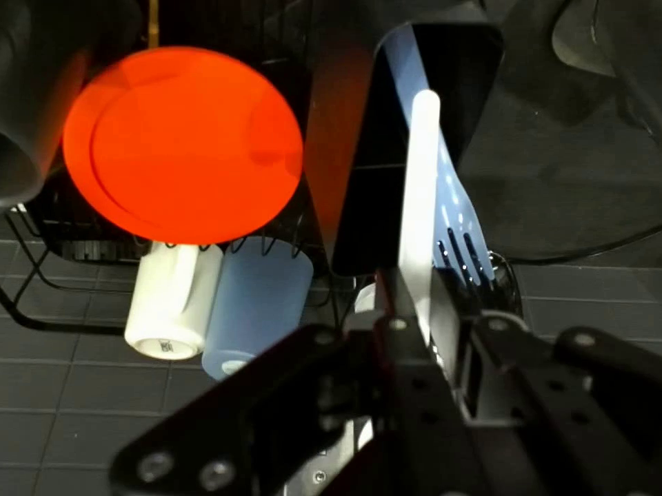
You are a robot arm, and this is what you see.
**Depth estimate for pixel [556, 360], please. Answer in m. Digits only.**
0.108

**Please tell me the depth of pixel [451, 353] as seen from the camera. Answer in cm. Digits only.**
14.4

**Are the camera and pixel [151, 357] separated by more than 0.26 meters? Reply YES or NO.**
YES

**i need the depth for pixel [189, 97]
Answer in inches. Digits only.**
12.7

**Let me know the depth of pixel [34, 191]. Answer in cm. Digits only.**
23.0

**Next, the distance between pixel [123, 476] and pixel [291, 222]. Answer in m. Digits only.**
0.379

